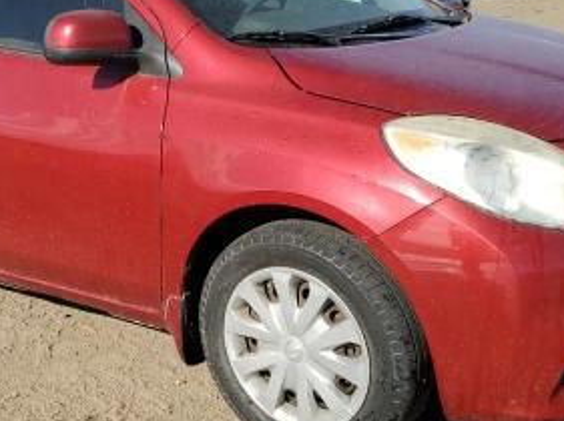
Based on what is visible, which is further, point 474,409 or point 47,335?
point 47,335

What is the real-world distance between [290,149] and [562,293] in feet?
2.58

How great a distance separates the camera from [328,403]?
2.93 metres

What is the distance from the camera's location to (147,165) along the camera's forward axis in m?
3.08

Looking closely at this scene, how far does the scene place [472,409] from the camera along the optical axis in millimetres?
2766

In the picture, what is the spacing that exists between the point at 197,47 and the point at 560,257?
1.20 m

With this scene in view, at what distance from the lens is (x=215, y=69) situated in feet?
9.89

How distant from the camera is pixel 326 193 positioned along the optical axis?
274cm

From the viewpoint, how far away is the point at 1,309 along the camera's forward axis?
4.15 meters

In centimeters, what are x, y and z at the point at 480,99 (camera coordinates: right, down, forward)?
(54, -30, 286)

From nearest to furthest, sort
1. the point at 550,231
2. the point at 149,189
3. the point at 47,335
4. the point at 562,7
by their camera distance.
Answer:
the point at 550,231
the point at 149,189
the point at 47,335
the point at 562,7

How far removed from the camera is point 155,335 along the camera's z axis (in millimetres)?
3919

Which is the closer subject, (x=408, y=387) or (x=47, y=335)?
(x=408, y=387)

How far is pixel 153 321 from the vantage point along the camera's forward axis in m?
3.27

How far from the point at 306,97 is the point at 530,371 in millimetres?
928

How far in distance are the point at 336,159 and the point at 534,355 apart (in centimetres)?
70

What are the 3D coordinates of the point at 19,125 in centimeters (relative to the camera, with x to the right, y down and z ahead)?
(-86, -28, 334)

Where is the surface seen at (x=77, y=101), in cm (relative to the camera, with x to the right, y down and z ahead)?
(-64, -34, 322)

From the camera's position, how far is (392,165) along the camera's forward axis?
2.70 metres

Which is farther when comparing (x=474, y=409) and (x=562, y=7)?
(x=562, y=7)

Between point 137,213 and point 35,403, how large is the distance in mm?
762

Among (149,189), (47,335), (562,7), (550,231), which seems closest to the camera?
(550,231)

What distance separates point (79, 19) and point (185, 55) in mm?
332
